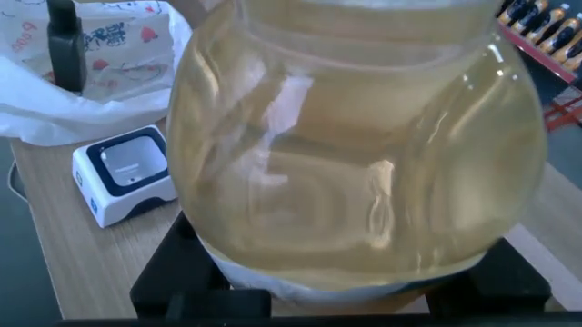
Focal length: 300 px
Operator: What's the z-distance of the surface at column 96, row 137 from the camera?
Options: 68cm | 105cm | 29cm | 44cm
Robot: 44cm
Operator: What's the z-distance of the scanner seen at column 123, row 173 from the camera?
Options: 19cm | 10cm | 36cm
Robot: 36cm
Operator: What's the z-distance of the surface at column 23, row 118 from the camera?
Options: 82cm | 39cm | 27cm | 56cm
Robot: 39cm
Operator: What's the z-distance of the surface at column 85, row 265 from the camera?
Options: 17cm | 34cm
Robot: 34cm
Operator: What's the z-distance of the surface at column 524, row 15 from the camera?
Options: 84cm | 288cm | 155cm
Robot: 155cm
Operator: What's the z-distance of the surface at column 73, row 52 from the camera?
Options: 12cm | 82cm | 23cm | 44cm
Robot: 44cm
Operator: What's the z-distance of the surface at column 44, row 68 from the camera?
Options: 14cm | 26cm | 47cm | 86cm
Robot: 47cm
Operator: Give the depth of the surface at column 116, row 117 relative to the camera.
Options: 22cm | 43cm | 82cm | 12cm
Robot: 43cm
